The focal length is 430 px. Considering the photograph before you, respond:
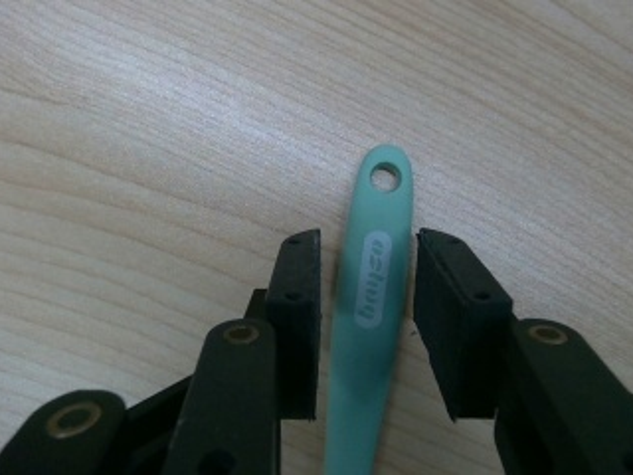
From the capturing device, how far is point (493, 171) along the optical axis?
0.377 feet

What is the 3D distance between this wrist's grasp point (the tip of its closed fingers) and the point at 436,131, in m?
0.040

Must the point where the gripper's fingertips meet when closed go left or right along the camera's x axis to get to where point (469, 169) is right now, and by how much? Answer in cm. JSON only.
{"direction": "right", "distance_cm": 2.8}

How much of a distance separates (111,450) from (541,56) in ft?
0.424

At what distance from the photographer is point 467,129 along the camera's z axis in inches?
4.53

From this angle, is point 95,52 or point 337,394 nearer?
point 337,394

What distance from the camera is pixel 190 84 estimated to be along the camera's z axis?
11.8cm

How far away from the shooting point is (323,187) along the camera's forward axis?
0.117 metres

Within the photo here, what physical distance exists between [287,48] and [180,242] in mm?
60

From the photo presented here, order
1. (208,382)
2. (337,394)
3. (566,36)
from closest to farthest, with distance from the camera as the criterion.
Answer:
(208,382), (337,394), (566,36)

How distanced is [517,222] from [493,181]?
0.013 meters

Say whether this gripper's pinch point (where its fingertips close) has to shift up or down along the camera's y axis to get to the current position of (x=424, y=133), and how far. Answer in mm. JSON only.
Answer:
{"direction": "up", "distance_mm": 35}

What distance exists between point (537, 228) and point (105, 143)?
0.394ft

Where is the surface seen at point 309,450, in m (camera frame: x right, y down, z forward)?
(-0.002, 0.054, 0.109)

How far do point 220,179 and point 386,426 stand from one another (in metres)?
0.082

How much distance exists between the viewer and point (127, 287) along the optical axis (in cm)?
12.0

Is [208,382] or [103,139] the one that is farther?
[103,139]

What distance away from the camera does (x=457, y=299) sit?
0.073 metres

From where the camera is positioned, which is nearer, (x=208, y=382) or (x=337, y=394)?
(x=208, y=382)

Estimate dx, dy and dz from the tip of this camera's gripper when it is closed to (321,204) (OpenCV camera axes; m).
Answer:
(-0.012, -0.015, 0.005)

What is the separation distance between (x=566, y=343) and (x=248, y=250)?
0.080 meters

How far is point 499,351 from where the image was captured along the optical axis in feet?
0.237

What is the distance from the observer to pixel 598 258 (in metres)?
0.114

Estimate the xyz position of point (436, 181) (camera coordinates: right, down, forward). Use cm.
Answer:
(3.3, -1.5, 11.6)

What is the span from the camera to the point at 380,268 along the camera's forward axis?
0.300 ft

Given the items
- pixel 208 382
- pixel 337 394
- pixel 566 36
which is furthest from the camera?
pixel 566 36

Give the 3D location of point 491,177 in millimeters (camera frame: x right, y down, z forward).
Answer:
(48, -16, 115)
